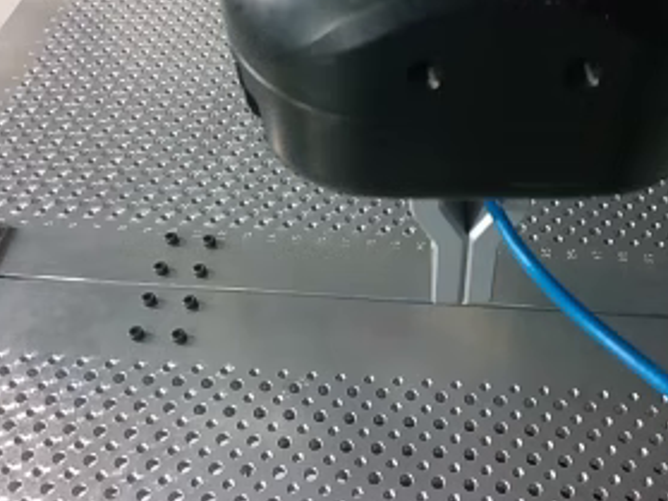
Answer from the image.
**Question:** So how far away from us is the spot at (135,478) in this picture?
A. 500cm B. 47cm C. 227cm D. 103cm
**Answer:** B.

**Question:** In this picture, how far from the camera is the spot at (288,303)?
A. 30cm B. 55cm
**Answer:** B.

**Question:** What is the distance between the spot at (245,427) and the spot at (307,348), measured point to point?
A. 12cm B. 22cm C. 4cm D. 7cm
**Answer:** D.

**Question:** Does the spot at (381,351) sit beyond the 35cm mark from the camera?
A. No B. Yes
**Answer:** B.

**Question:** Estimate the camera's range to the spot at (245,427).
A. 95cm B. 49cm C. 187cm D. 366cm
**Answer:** B.

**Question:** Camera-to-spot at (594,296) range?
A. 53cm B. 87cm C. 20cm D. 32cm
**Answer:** A.

